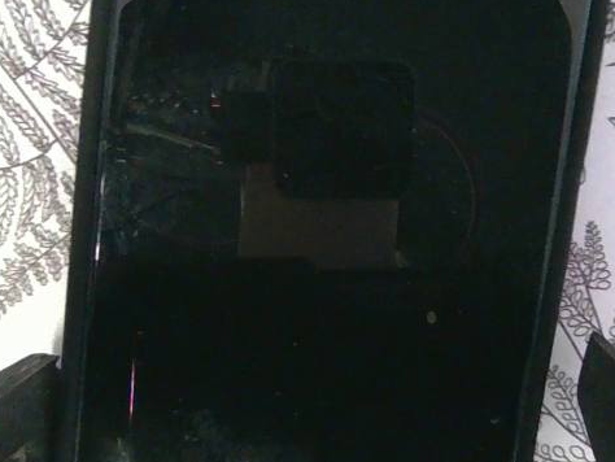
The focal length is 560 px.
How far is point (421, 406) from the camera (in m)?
0.093
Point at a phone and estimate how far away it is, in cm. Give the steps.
Location: (349, 12)
Edges: (80, 160), (573, 198)
Apparent size = sqrt((573 - 80)^2 + (198 - 160)^2) = 494 px
True size ≈ 8.3 cm
Distance from the camera = focal length * true size / apparent size = 560 * 8.3 / 494 = 9.4 cm
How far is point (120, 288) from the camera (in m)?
0.088
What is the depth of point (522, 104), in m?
0.091
